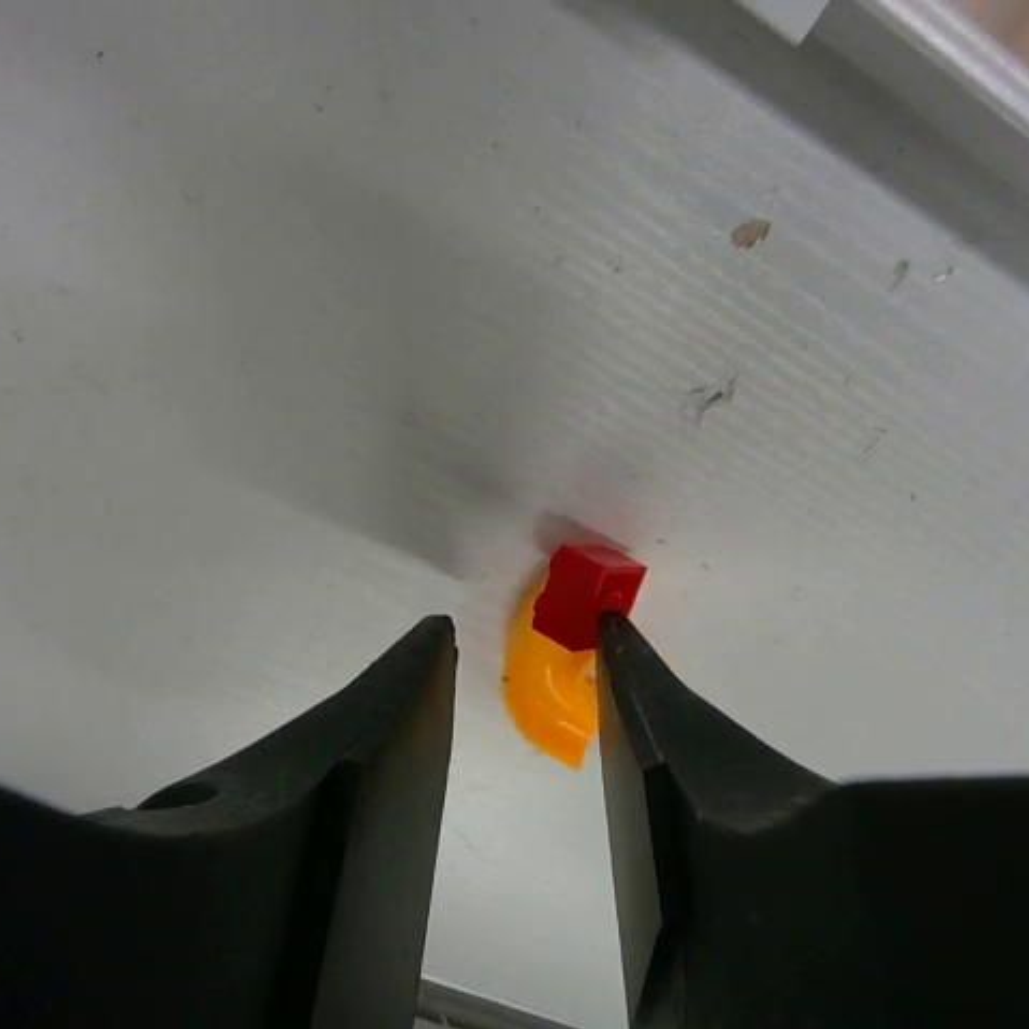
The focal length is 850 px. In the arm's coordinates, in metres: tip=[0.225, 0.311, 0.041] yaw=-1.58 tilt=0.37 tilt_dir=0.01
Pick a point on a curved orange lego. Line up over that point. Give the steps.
Curved orange lego: pixel (546, 677)
Where the gripper would land: (526, 597)
Error right in the picture: about 0.003 m
Error up in the picture: about -0.016 m
Picture right, in the arm's axes = (cos(yaw), sin(yaw)) = (cos(-1.58), sin(-1.58)) = (-0.009, -1.000)
Picture up, in the arm's axes = (-sin(yaw), cos(yaw)) = (1.000, -0.009)
Move = error right * picture right + error up * picture up = 0.003 * (-0.009, -1.000) + (-0.016) * (1.000, -0.009) = (-0.016, -0.003) m
Target = tip + move = (0.225, 0.311) + (-0.016, -0.003) = (0.209, 0.308) m
Length of the move = sqrt((-0.016)^2 + (-0.003)^2) = 0.016 m
Lined up before moving (within 0.02 m)? 0.016 < 0.02, so yes
